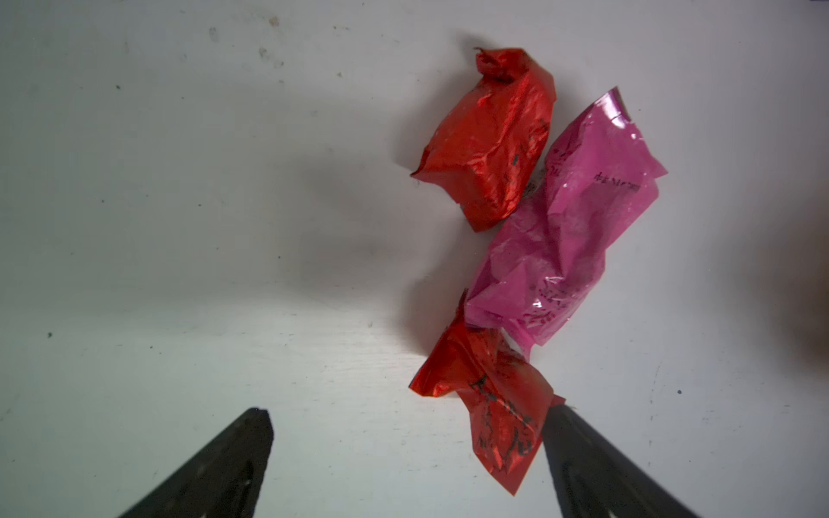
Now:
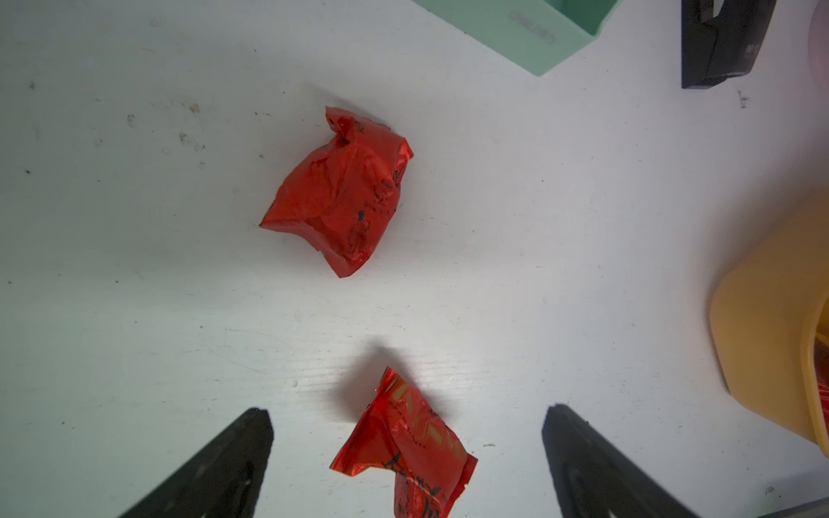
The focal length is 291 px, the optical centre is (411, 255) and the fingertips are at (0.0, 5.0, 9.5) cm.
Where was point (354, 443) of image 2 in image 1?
[433, 366]
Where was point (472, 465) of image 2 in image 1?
[559, 402]
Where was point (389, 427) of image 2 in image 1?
[471, 351]
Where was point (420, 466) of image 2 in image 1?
[509, 392]
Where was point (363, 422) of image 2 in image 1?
[441, 345]
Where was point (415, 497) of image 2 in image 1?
[500, 428]
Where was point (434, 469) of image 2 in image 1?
[522, 397]
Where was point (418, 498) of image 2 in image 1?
[504, 429]
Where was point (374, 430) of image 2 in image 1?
[455, 352]
